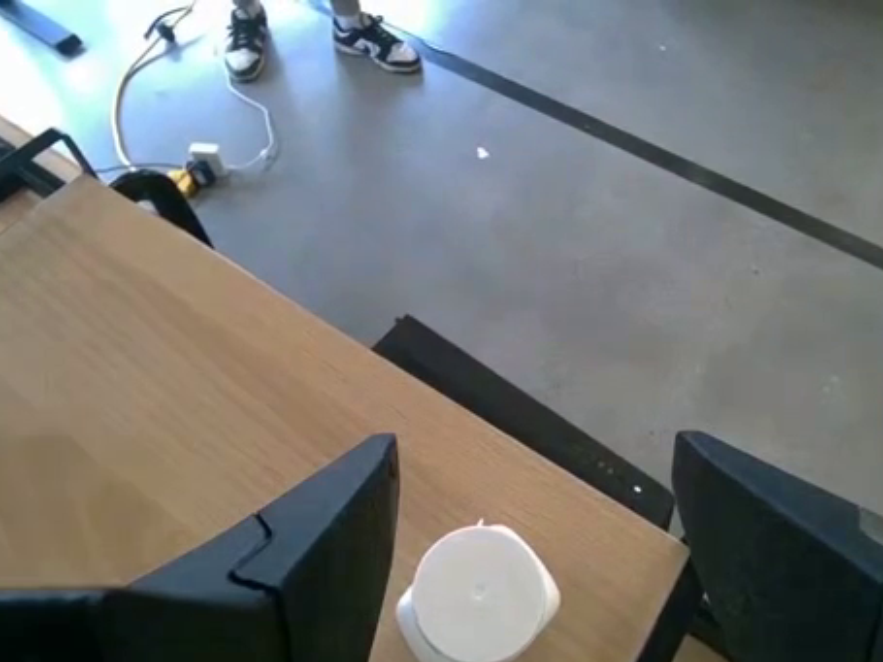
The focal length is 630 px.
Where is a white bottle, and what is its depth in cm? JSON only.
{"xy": [478, 600], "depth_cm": 18.1}
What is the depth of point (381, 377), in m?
0.31
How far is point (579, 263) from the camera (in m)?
1.54
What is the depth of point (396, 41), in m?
1.85
